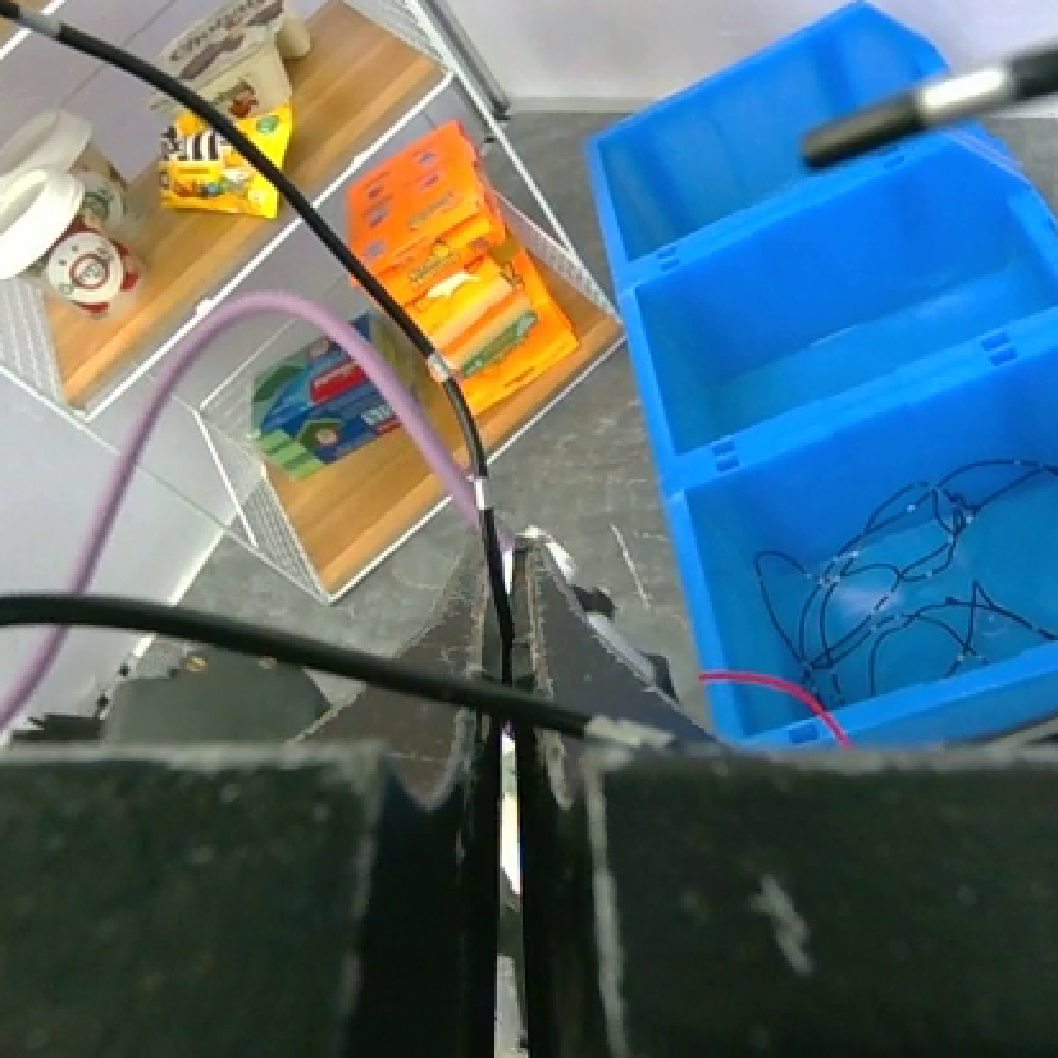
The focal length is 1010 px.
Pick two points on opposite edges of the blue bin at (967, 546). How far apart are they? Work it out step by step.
Real size ≈ 15.9 cm
Opposite edges: (894, 380), (1029, 715)
Size in the image = √((1029 − 894)² + (715 − 380)²) = 361 px
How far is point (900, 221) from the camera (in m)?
0.59
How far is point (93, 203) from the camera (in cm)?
61.7
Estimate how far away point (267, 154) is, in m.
0.55
